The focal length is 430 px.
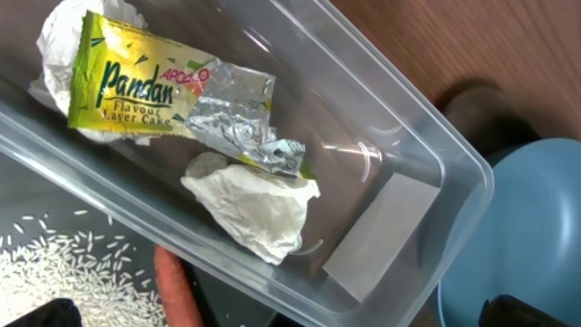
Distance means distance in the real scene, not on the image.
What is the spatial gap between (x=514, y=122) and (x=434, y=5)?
0.131 metres

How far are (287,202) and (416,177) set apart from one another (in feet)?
0.320

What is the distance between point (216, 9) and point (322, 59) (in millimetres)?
76

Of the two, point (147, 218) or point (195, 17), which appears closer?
point (147, 218)

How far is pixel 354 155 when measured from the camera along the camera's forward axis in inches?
12.91

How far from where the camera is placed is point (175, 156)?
27.2 centimetres

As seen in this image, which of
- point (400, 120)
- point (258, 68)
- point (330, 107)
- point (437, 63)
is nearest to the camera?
point (400, 120)

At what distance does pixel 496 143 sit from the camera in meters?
0.378

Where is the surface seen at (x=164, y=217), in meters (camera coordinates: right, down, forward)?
(-0.070, 0.030, 0.237)

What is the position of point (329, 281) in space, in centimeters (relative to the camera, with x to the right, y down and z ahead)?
(2.8, 8.6, 30.9)

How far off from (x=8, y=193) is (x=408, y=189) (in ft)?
0.838

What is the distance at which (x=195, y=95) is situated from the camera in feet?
0.799

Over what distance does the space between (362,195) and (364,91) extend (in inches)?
4.20

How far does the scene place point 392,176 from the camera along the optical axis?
325 mm

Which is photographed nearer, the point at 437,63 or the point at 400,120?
the point at 400,120

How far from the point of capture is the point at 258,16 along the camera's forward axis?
27.9 cm

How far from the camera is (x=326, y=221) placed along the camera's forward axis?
1.075 ft

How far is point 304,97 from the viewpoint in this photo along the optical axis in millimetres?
306

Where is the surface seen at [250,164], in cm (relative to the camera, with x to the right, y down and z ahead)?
(-2.4, 0.1, 25.9)

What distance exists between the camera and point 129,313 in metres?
0.279

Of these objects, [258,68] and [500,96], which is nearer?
[258,68]

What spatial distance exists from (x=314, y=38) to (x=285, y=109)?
7.8 centimetres

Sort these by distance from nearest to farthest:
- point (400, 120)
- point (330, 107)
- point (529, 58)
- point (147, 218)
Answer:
1. point (147, 218)
2. point (400, 120)
3. point (330, 107)
4. point (529, 58)
